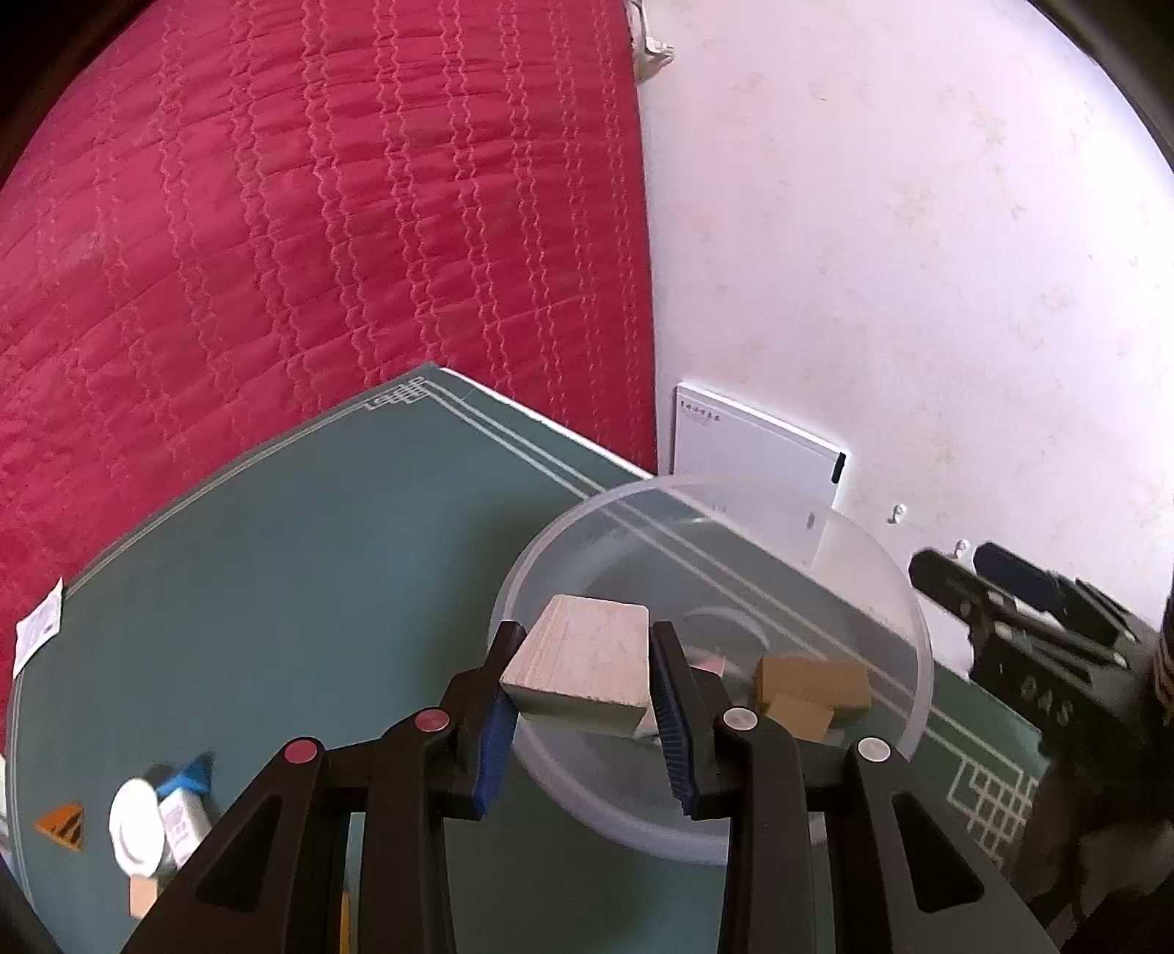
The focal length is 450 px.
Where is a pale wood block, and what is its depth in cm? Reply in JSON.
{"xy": [582, 671], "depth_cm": 9.0}
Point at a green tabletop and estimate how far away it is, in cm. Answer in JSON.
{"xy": [295, 572], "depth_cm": 29.0}
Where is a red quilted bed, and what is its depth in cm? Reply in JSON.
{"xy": [295, 221], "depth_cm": 38.1}
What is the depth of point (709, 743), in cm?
7.0
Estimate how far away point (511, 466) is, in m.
0.372
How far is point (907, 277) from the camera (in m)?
0.479
